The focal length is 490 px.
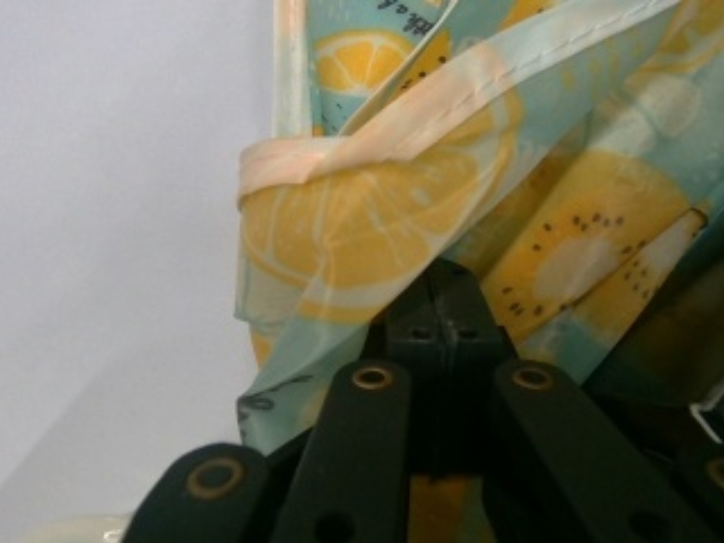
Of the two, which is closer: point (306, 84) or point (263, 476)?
point (263, 476)

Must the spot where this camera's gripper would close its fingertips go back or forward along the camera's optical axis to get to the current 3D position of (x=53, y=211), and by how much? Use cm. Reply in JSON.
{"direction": "forward", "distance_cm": 2.4}

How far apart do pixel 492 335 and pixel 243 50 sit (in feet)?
0.348

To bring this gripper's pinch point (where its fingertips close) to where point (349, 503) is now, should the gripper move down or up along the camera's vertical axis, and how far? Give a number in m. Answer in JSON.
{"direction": "down", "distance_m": 0.017}

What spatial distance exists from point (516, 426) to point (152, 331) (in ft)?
0.318

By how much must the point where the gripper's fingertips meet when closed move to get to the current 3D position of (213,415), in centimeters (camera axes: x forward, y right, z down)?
(0.7, -4.8, 2.7)

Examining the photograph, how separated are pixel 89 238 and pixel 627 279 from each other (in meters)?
0.131

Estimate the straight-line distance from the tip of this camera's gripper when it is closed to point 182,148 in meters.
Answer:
0.076

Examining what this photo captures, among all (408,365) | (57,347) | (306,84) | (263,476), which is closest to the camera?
(263,476)

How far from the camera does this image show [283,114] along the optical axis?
0.358 feet

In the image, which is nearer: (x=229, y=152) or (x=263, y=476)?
(x=263, y=476)

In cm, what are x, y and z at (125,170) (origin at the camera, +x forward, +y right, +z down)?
(13.5, -6.5, -2.8)

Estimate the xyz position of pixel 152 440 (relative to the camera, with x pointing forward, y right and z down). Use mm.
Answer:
(121, -51, 41)

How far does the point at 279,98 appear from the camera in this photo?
11.0 cm

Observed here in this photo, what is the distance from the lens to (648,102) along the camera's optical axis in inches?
3.37

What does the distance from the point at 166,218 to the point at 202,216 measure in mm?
10

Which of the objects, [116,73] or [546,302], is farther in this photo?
[116,73]

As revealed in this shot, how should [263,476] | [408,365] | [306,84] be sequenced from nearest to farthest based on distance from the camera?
1. [263,476]
2. [408,365]
3. [306,84]

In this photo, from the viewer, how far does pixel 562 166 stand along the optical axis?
0.298ft

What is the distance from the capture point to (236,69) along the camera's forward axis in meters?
0.135

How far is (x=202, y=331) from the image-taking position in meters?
0.124

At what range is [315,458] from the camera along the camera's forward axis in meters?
0.057

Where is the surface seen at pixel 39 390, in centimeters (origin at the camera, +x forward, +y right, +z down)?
(12.8, -8.3, 3.1)

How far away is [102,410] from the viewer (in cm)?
12.5

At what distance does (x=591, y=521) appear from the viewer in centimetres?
4.7

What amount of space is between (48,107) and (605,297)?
155mm

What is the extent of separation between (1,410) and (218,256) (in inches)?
2.75
